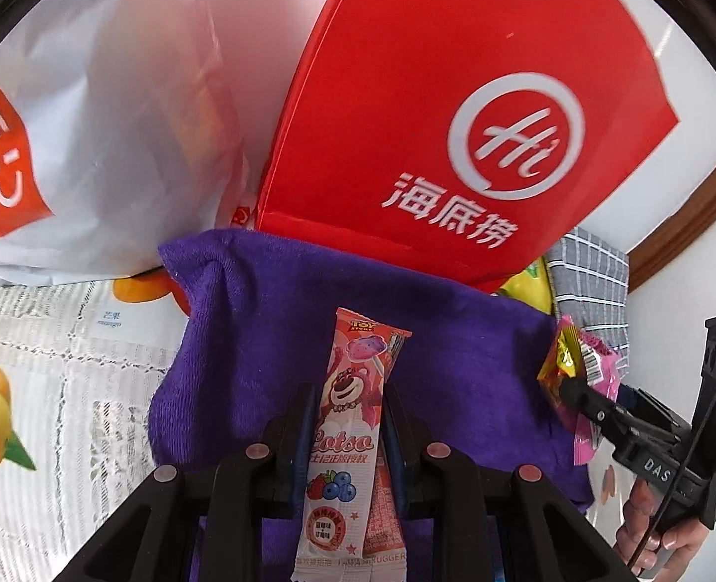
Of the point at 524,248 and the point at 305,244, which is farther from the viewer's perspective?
the point at 524,248

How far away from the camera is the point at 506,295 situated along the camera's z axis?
11.13 inches

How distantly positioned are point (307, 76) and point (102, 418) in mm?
193

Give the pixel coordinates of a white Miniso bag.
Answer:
(92, 133)

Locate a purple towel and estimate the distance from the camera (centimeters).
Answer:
(450, 342), 24.0 centimeters

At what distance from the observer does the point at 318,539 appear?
70mm

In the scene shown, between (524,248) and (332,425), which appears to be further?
(524,248)

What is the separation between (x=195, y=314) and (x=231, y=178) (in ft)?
0.30

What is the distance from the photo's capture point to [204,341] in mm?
132

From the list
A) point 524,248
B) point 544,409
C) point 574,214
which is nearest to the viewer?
point 574,214

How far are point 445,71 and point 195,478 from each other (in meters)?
0.17

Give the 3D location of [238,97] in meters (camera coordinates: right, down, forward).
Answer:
(-0.088, -0.150, 0.188)

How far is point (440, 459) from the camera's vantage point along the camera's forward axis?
0.220 feet

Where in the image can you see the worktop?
(43,358)

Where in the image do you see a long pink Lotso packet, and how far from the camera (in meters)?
(346, 447), 0.092 meters

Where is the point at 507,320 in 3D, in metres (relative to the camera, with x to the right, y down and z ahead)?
(0.142, 0.026, 0.265)

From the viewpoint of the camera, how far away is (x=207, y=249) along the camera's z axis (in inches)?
5.87

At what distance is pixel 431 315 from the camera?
0.23 m

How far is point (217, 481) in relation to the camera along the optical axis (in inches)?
2.18

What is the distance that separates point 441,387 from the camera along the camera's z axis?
0.21 m

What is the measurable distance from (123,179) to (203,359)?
9.1 centimetres
